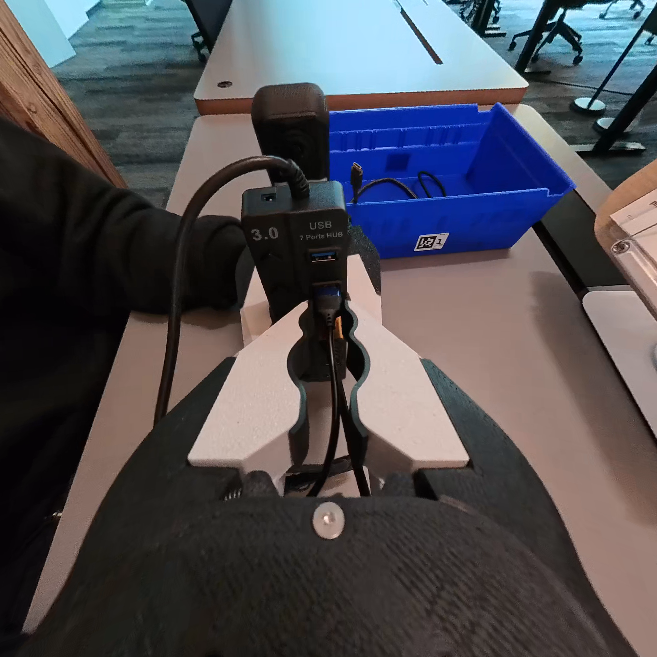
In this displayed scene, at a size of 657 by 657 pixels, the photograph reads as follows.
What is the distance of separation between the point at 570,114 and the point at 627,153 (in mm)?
567

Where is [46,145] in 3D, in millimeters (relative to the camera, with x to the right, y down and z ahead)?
(-291, -189, 285)

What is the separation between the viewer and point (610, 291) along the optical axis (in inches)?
14.29

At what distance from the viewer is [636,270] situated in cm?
24.7

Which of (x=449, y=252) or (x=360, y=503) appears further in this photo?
(x=449, y=252)

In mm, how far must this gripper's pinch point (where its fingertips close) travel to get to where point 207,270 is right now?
206

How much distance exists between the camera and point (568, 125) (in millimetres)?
2054

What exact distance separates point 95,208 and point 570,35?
14.065ft

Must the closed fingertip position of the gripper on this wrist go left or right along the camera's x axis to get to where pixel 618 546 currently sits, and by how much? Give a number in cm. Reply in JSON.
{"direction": "right", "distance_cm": 24.5}

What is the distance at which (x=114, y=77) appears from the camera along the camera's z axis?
2506 mm

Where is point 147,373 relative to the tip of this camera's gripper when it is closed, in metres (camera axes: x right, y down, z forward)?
(-0.203, 0.065, 0.157)

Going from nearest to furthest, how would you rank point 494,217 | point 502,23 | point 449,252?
point 494,217 → point 449,252 → point 502,23

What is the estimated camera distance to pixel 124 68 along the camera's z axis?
2596 mm

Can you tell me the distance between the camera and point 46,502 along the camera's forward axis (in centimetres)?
28.6

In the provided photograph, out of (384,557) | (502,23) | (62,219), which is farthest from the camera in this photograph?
(502,23)

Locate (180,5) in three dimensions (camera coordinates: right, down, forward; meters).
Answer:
(-1.900, -4.154, 3.546)

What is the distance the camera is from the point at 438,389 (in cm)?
8.2

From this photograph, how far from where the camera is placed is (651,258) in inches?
9.55

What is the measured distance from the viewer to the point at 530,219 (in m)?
0.35

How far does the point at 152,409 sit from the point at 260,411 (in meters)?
0.28

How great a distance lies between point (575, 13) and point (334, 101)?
5.14 meters

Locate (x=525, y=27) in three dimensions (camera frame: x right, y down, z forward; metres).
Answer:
(2.237, -3.416, 3.125)

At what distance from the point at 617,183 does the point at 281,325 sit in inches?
100.06

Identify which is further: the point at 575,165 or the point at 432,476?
the point at 575,165

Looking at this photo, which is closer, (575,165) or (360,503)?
(360,503)

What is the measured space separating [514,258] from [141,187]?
6.827 ft

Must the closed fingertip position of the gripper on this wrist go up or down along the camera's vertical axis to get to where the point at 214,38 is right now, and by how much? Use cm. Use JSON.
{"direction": "up", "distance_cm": 94.8}
